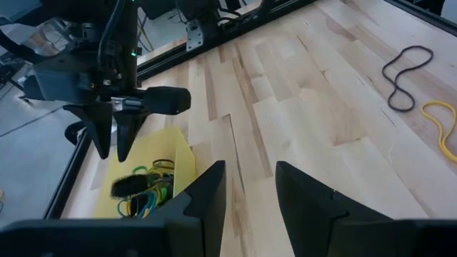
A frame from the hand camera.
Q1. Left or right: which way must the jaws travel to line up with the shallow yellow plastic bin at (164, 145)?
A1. Left, that's it.

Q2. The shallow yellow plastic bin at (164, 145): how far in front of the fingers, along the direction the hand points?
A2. Looks like 25.3 cm.

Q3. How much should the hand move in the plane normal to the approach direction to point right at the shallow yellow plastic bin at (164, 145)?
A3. Move the gripper 12.0 cm left and 9.7 cm down.

